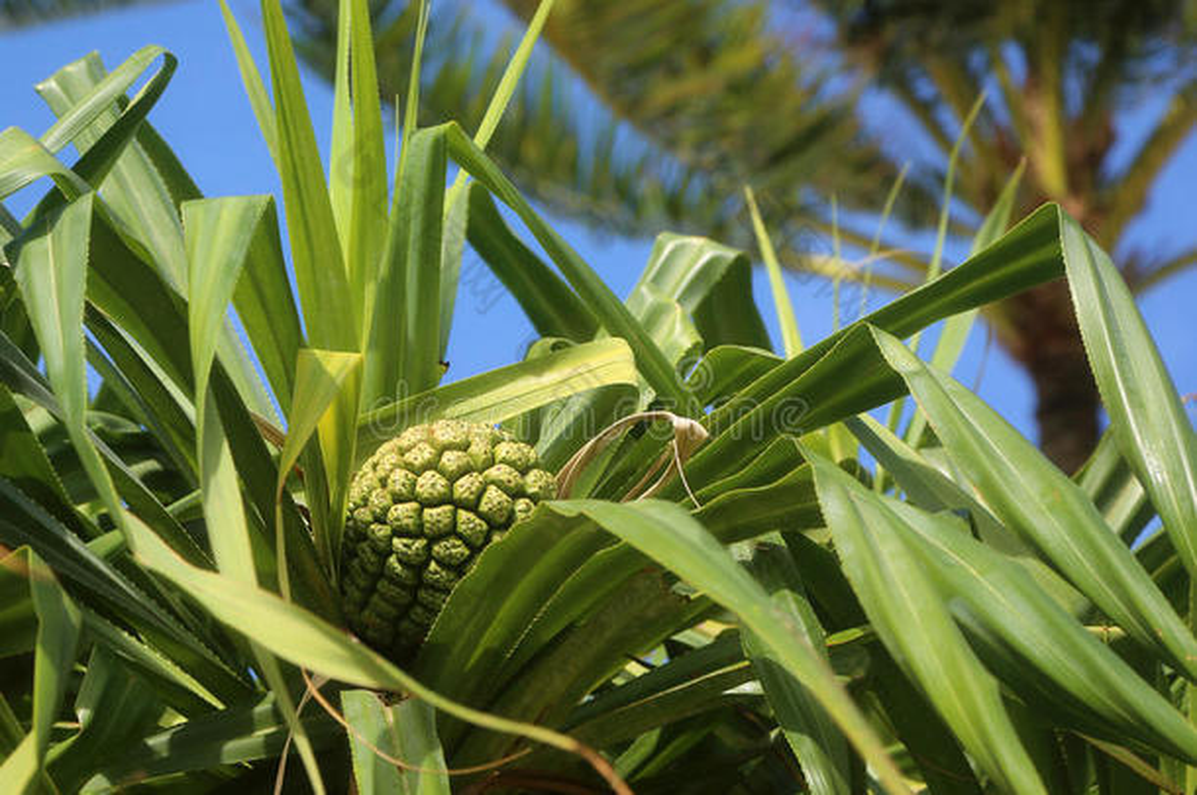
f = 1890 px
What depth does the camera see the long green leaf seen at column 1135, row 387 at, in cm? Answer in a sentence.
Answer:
Along the camera's viewing axis, the long green leaf seen at column 1135, row 387 is 158.5 cm out.
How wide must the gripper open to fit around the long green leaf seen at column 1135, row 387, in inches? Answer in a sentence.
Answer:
The real-world width of the long green leaf seen at column 1135, row 387 is close to 2.2 in.
